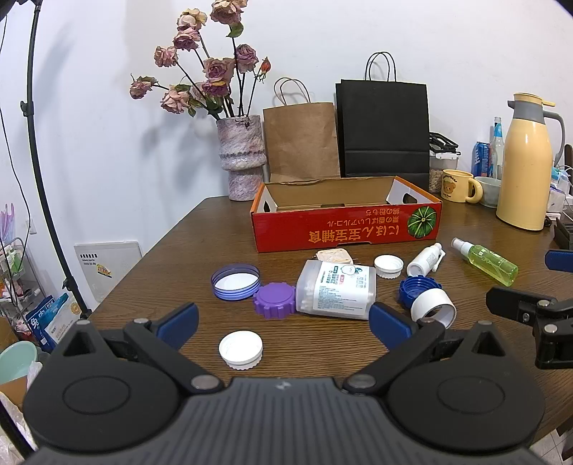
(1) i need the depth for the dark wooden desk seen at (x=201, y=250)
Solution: 474 millimetres.
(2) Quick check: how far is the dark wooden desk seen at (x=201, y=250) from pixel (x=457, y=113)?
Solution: 888 millimetres.
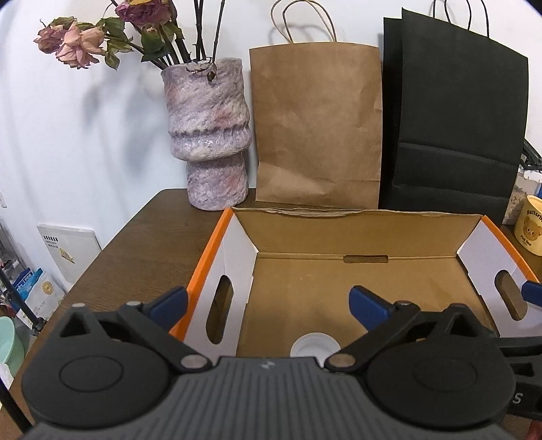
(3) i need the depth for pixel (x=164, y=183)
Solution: 530 millimetres.
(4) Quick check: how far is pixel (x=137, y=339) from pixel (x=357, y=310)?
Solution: 107 millimetres.
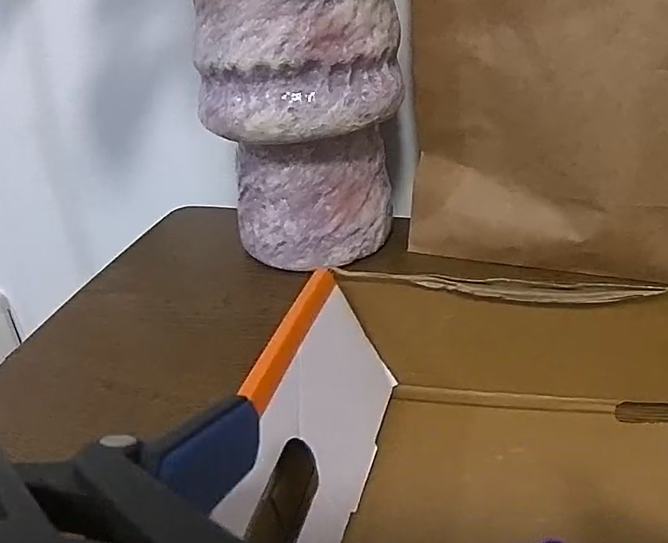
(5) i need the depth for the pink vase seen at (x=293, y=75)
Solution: 357 millimetres.
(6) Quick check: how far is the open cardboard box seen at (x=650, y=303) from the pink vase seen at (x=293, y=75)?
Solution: 225 millimetres.
